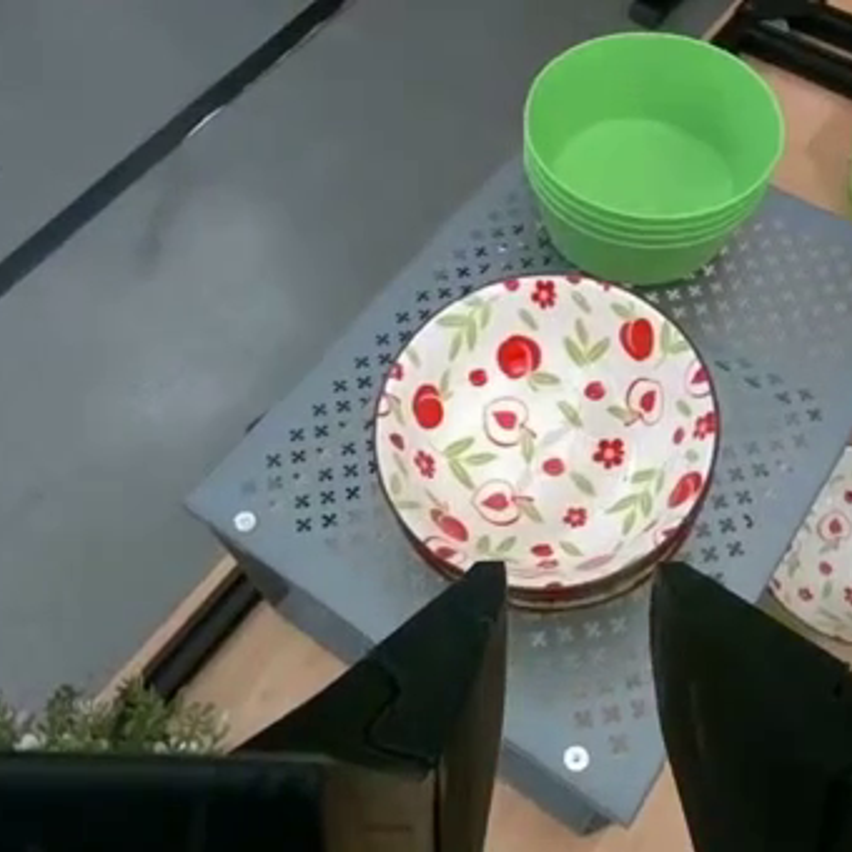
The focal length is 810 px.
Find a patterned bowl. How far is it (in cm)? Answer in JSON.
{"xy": [547, 402], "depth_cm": 33.1}
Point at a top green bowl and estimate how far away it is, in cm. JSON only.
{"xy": [652, 124], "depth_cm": 43.1}
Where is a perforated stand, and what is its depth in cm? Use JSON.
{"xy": [798, 309], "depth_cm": 40.8}
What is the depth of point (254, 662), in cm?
48.7
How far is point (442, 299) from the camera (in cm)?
41.1
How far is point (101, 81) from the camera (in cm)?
192.0
